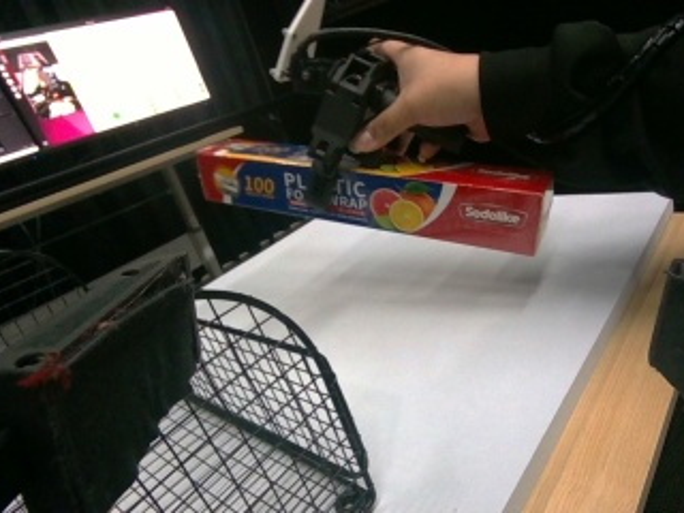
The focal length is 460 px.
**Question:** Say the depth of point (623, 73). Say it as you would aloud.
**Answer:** Eleven inches

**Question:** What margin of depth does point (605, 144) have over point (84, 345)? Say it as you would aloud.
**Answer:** Nine inches

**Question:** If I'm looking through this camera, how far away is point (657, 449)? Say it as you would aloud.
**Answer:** Ten inches

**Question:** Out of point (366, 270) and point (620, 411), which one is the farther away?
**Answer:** Point (366, 270)

